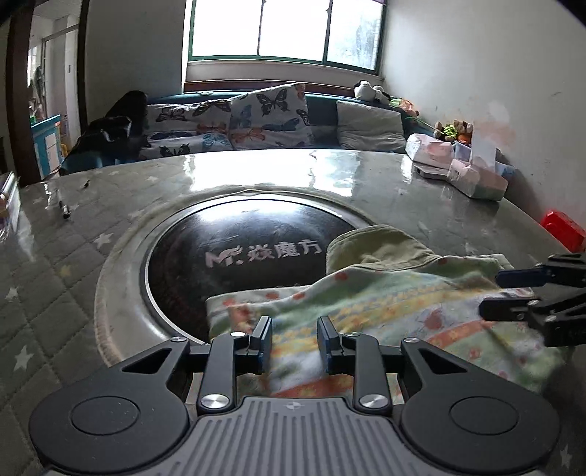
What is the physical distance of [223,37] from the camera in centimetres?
192.1

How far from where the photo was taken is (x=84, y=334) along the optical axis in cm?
15.6

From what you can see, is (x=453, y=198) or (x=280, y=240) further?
(x=453, y=198)

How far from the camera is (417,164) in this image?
1.911ft

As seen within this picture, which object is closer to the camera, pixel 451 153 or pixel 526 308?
pixel 526 308

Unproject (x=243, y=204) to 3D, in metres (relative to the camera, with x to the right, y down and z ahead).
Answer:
(-0.065, -0.066, 0.333)

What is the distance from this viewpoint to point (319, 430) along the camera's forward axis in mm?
49

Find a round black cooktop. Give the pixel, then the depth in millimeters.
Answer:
[238,256], 254 millimeters

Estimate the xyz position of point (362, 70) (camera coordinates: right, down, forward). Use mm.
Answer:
(749, -2094, 2467)

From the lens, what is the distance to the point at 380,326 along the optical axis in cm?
17.1

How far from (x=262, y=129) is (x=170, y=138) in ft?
2.011

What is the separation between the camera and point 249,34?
1975mm

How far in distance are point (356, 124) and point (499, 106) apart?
1.157 m

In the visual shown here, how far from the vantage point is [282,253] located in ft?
0.862

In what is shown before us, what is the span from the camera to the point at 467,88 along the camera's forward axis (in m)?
1.559

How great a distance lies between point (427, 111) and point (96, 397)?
274.5 cm

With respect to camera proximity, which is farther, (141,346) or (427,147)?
(427,147)

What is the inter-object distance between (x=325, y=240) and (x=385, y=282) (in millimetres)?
99
